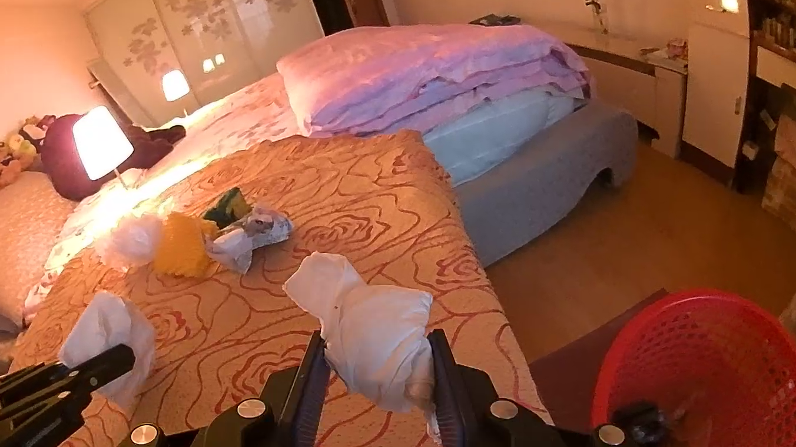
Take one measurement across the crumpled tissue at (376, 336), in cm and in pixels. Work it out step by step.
Real size ≈ 3.6 cm
Endpoints: (347, 387), (405, 288)
Size in pixels = √((405 - 347)² + (387 - 288)²) = 115 px
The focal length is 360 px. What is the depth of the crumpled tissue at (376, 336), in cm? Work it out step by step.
Depth = focal length × real size / size in pixels = 360 × 3.6 / 115 = 11.3 cm
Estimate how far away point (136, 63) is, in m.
2.704
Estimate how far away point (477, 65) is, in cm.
82.3
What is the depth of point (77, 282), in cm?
39.6
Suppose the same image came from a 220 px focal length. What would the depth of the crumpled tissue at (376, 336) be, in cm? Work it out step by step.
Depth = focal length × real size / size in pixels = 220 × 3.6 / 115 = 6.9 cm
